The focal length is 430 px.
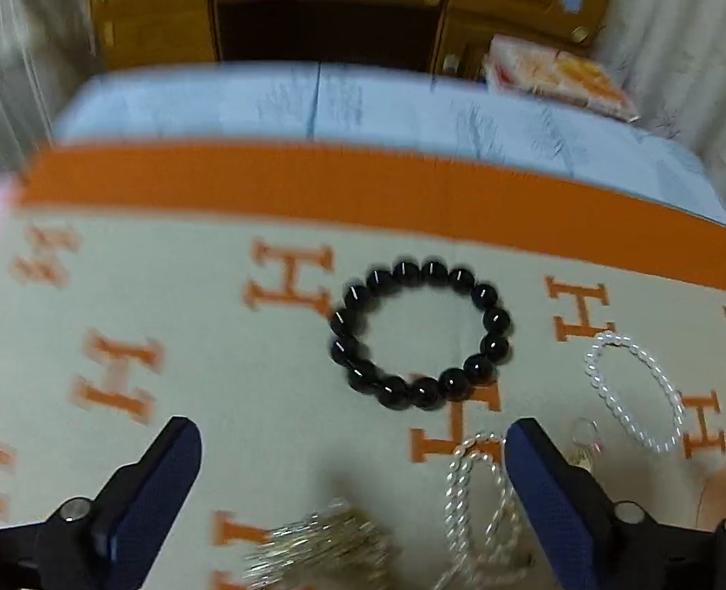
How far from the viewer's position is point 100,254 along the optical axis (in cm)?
23.1

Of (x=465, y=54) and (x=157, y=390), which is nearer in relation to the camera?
(x=157, y=390)

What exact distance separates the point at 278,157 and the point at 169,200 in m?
0.081

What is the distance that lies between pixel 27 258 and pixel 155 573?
0.721 ft

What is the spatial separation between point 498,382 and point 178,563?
17.9 cm

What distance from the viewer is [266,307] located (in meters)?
0.220

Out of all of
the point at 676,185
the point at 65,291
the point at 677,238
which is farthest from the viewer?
the point at 676,185

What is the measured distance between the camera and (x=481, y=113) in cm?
33.2

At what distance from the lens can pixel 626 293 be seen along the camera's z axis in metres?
0.245

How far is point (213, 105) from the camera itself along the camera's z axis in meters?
0.315

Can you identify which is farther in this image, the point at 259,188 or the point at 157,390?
the point at 259,188

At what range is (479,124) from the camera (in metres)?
0.323

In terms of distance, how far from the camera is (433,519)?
0.561ft

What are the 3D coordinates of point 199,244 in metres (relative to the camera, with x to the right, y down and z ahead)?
(-0.097, -0.030, 0.238)

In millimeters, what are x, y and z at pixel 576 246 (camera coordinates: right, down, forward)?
(145, -34, 261)

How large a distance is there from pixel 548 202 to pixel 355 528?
9.65 inches

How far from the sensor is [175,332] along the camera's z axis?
0.208m
